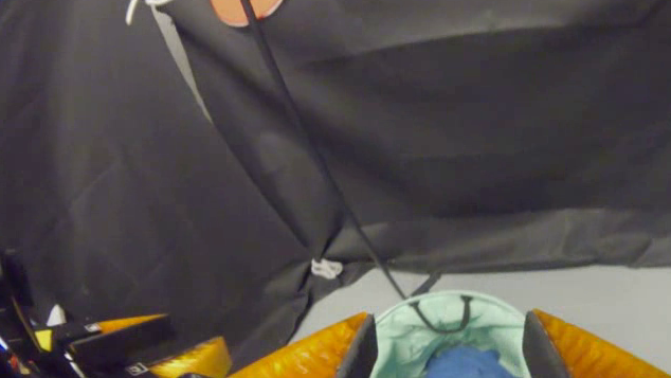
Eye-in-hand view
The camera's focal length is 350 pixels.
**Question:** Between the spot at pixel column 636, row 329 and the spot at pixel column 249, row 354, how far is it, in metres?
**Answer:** 1.305 m

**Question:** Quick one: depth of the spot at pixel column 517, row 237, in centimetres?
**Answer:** Close to 81.9 cm.

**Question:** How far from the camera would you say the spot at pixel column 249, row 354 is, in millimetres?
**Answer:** About 1183 mm.

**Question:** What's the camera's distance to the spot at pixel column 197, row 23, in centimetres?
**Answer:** Approximately 63.2 cm.

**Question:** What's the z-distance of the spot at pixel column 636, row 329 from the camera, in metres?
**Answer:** About 0.496 m.

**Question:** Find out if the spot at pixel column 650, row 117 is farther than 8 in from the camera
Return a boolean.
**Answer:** true

